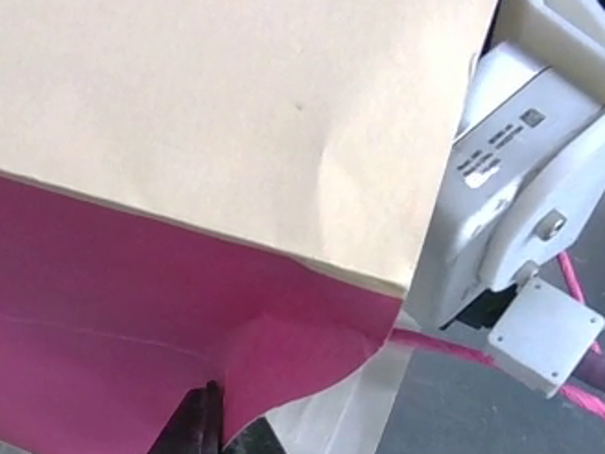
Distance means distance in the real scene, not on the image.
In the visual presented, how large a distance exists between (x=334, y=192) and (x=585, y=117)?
58mm

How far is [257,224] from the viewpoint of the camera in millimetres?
104

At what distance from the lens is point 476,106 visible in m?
0.15

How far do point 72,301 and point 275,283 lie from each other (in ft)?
0.13

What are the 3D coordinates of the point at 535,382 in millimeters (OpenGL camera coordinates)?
(50, -34, -175)

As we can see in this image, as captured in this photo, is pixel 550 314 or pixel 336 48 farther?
pixel 550 314

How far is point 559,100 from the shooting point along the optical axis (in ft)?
0.48

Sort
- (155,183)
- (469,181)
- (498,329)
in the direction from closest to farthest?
(155,183) → (469,181) → (498,329)

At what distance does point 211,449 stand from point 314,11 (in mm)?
64

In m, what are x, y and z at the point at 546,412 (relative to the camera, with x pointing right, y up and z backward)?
(0.159, -0.122, -0.528)

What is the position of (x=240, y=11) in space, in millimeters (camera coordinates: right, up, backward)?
(-9, 31, -118)

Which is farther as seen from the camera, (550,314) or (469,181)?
(550,314)

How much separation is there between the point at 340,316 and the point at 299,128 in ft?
0.09

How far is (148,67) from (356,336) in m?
0.05

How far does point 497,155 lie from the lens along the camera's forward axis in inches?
5.61

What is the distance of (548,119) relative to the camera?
0.14 metres

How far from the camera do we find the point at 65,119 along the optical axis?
0.11 m

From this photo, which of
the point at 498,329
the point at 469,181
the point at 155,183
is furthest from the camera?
the point at 498,329

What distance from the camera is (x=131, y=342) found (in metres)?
0.14

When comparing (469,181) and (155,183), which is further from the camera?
(469,181)

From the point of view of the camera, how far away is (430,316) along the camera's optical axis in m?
0.16

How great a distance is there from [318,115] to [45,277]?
0.05m

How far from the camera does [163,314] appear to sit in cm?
12.6
